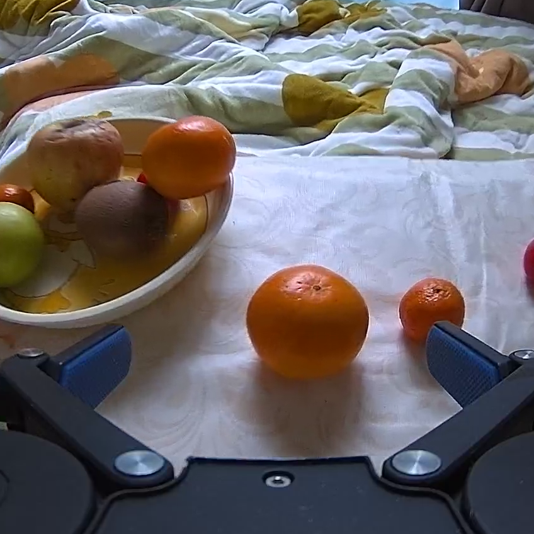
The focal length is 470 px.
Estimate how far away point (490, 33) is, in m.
1.001
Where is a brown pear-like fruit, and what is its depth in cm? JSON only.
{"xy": [76, 158], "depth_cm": 27.7}
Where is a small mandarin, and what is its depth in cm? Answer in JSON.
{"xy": [431, 308], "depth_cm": 22.6}
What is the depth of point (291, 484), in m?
0.058
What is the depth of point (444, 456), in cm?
6.2
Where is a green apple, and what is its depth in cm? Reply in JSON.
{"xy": [4, 244], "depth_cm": 24.2}
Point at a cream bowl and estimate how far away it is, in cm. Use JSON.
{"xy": [177, 269], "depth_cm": 23.8}
